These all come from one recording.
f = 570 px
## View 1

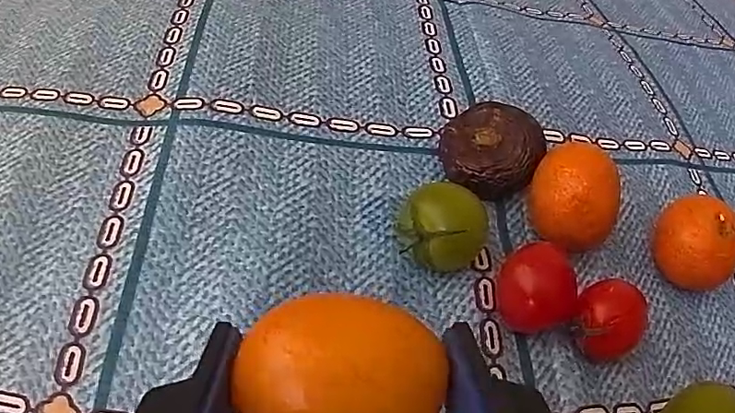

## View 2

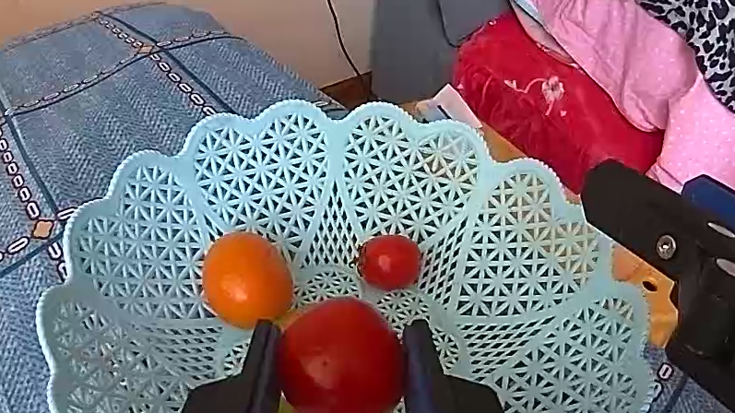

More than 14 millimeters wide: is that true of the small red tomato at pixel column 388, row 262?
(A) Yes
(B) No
A

